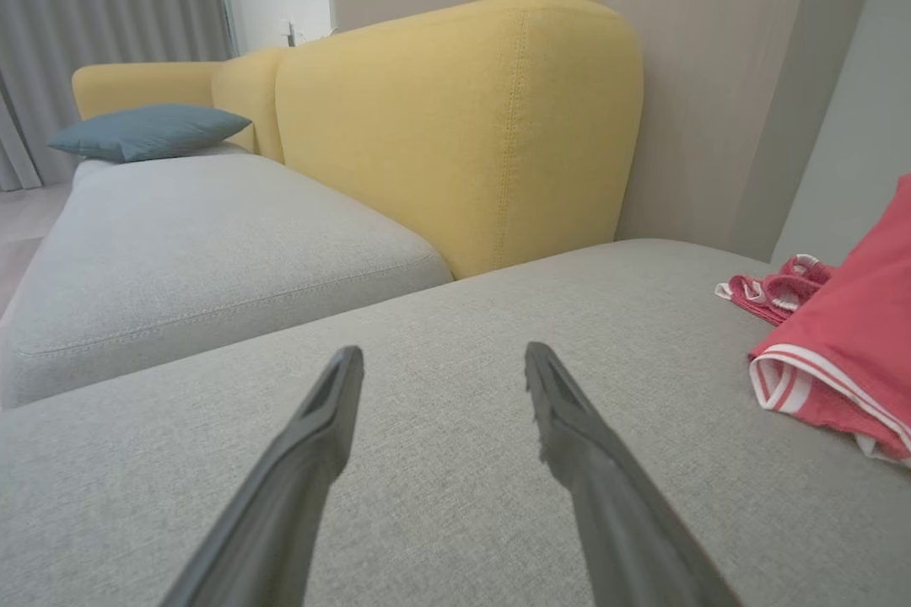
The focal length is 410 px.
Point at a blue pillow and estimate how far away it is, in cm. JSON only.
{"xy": [151, 131], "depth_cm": 126.1}
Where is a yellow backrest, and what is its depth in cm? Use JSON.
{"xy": [459, 110], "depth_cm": 59.1}
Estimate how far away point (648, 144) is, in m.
0.689
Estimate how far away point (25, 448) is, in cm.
23.4
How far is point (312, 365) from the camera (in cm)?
30.0
